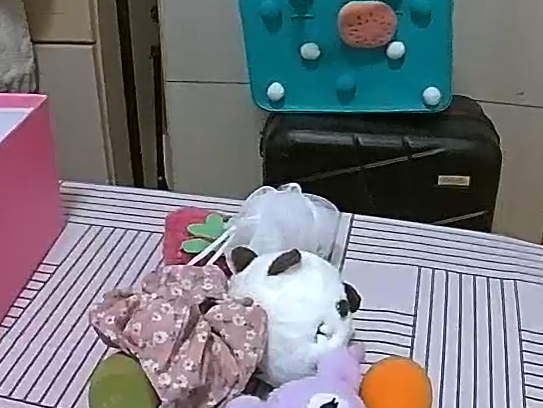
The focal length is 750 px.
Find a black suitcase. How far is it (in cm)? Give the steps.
Pixel: (380, 162)
Endpoints: (259, 142), (501, 168)
Size in the image = √((501 - 259)² + (168 - 142)²) = 243 px
Physical size ≈ 35.6 cm
Distance = focal length × physical size / size in the image = 750 × 35.6 / 243 = 109.9 cm
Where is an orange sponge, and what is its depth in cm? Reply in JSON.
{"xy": [400, 392], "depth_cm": 36.9}
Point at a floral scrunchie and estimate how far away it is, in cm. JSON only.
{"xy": [186, 337], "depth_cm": 36.8}
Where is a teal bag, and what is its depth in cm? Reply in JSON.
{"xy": [350, 42], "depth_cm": 97.2}
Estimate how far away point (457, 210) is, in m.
1.045
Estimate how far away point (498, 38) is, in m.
1.099
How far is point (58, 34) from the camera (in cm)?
139.9
